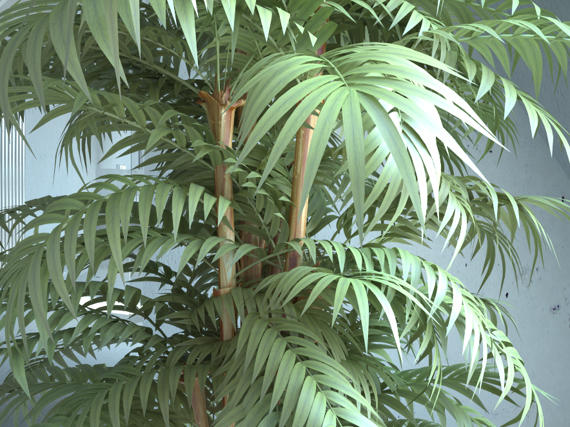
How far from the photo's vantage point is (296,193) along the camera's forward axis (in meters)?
0.75

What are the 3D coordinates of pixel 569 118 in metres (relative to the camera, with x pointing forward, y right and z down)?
(1.68, 0.84, -0.28)

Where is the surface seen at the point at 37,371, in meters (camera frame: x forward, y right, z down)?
(0.81, -0.35, 0.22)

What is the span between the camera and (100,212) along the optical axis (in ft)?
2.61

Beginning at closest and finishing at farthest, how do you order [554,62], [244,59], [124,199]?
[124,199] < [244,59] < [554,62]

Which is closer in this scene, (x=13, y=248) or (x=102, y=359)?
(x=13, y=248)

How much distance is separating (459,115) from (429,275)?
34cm

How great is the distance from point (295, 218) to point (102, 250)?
0.24 metres

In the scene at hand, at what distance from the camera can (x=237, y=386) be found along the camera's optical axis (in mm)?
629

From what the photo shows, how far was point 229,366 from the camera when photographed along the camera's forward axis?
2.22 ft

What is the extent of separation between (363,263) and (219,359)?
0.23 metres

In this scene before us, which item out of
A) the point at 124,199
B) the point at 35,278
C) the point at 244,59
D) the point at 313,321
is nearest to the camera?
the point at 35,278

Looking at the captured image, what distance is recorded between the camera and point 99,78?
812mm

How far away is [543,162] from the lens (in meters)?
1.90

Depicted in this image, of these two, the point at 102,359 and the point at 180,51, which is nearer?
the point at 180,51

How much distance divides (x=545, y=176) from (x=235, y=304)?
1495 millimetres

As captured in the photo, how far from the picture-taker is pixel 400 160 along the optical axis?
1.02 feet

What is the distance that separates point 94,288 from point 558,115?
152 cm

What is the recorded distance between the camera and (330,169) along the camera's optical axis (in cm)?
86

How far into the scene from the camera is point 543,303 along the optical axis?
6.31ft

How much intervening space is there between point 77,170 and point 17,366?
0.24 m

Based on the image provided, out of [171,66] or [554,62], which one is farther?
[171,66]

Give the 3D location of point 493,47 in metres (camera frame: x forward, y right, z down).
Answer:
(0.76, 0.28, -0.22)
